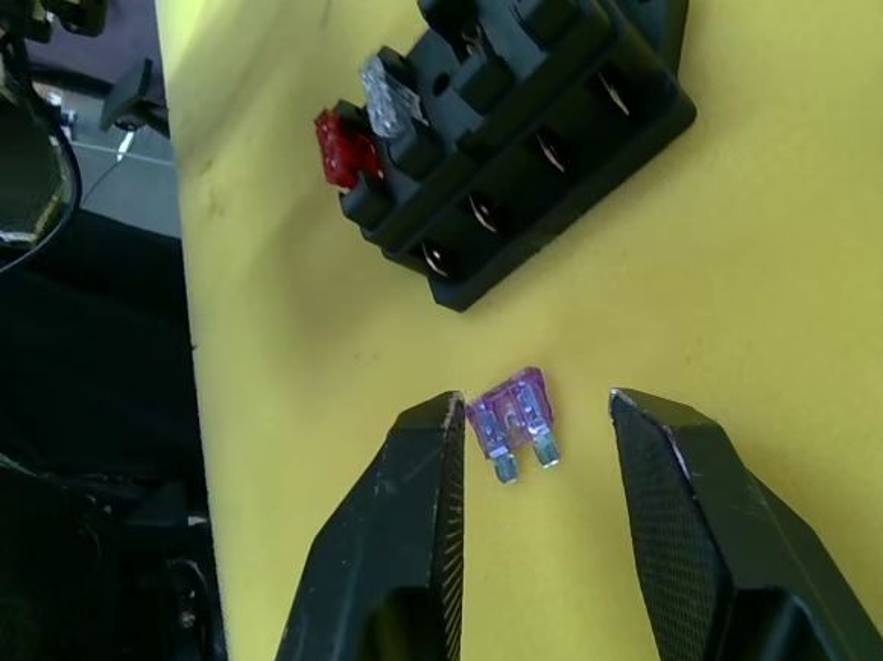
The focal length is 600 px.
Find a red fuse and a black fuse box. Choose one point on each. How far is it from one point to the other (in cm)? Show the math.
Red fuse: at (350, 152), depth ≈ 12.1 cm
Black fuse box: at (549, 98), depth ≈ 10.2 cm
Difference across the image ≈ 3.9 cm
Depth difference = 12.1 - 10.2 = 1.9 cm
Distance = sqrt(difference across the image^2 + depth difference^2) = sqrt(3.9^2 + 1.9^2) = 4.3 cm
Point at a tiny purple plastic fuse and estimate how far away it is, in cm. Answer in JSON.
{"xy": [511, 417], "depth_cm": 11.9}
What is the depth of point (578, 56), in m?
0.10
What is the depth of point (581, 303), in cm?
12.0
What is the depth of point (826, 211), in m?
0.09
